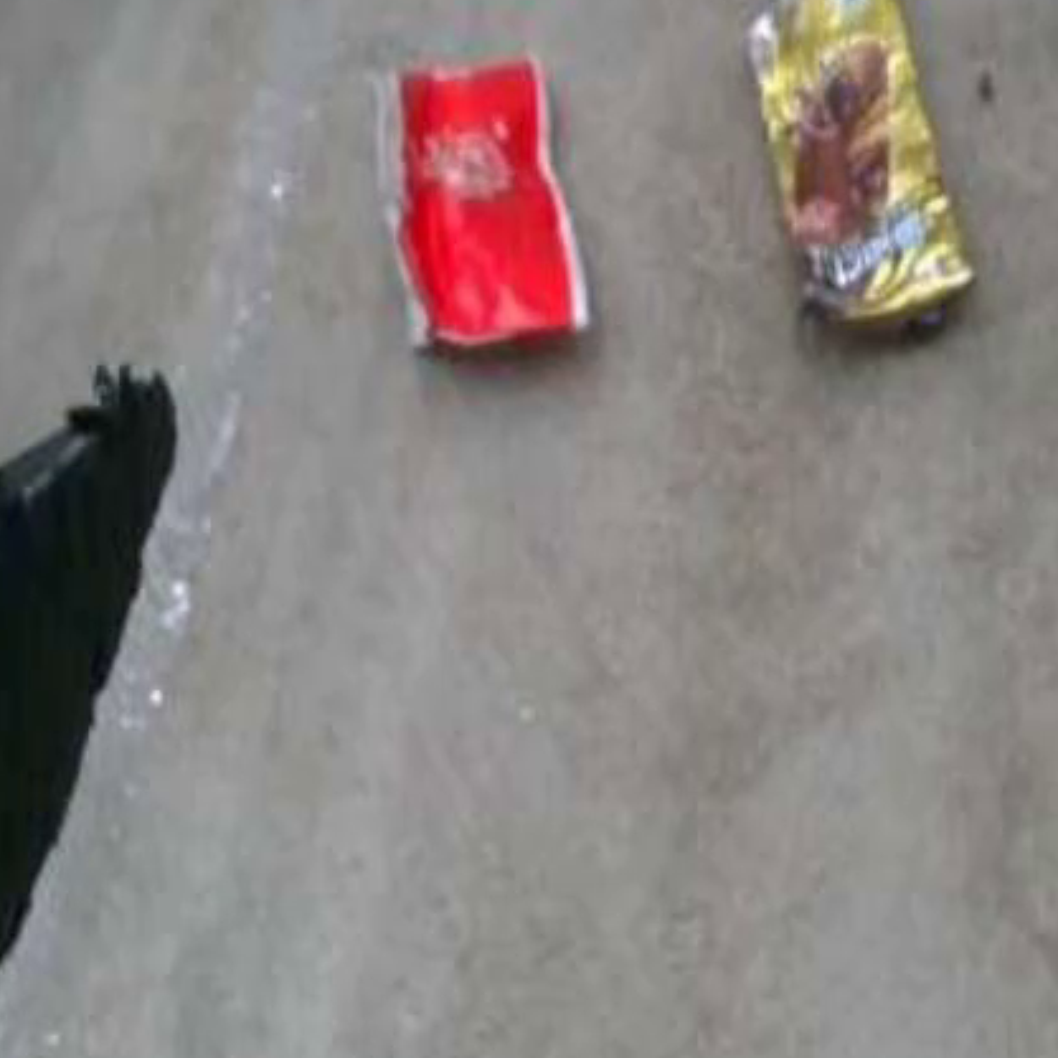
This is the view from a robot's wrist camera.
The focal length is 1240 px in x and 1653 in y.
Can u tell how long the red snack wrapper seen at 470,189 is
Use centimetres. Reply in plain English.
From one end to the other, the red snack wrapper seen at 470,189 is roughly 14.1 centimetres.
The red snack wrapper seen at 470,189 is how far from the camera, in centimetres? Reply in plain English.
Along the camera's viewing axis, the red snack wrapper seen at 470,189 is 59.1 centimetres out.
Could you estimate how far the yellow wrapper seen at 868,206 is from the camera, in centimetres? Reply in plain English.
The distance from the camera to the yellow wrapper seen at 868,206 is 55.6 centimetres.
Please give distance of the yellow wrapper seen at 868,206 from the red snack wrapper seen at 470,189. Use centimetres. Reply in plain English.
Measured point to point, the yellow wrapper seen at 868,206 and the red snack wrapper seen at 470,189 are 18.6 centimetres apart.
